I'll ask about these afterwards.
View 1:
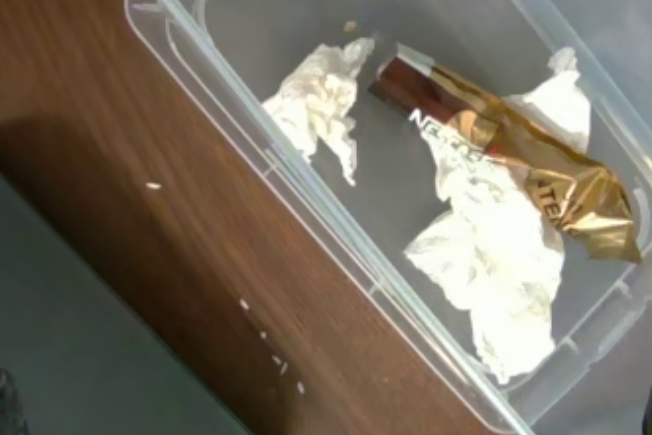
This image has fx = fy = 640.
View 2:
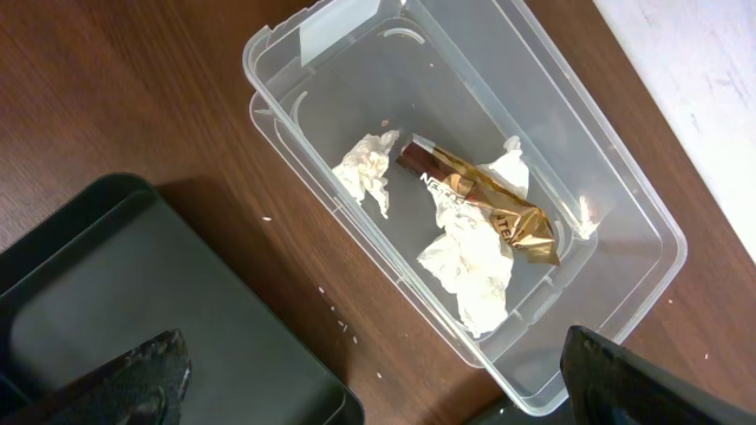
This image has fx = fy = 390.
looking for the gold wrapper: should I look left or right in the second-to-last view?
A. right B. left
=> A
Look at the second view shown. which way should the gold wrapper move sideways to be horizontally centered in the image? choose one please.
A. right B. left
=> B
